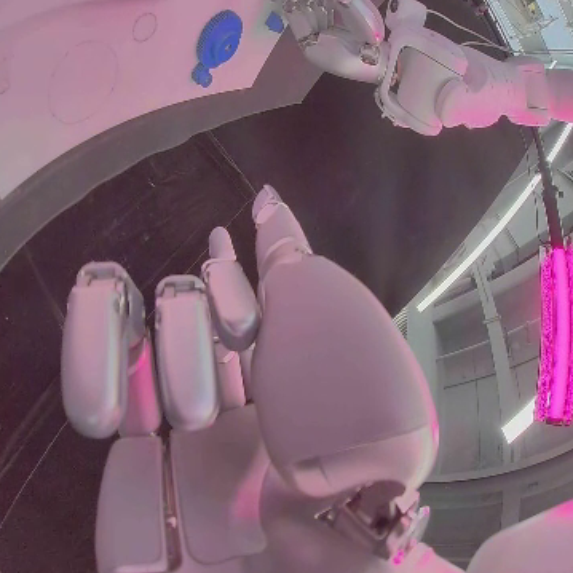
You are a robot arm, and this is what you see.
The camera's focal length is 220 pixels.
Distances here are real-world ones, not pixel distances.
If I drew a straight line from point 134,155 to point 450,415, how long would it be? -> ~3363mm
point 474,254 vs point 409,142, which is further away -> point 474,254
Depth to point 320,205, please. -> ~1016mm
